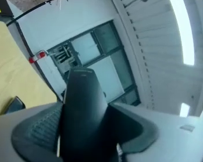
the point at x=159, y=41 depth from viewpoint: 1.8m
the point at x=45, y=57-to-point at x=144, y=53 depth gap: 0.7m
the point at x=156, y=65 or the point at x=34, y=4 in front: the point at x=34, y=4
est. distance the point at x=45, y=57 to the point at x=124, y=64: 2.5m
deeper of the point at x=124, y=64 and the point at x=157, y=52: the point at x=124, y=64
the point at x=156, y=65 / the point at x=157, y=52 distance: 0.5m
